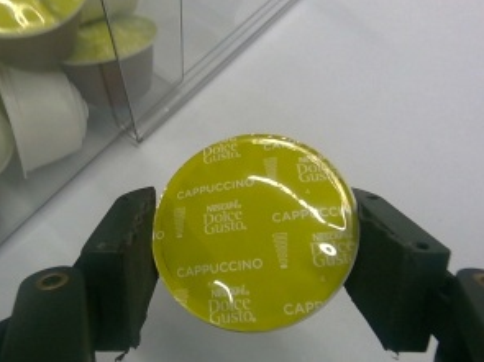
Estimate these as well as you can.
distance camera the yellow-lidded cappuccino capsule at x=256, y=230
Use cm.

7.5

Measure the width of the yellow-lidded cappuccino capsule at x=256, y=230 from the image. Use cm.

4.4

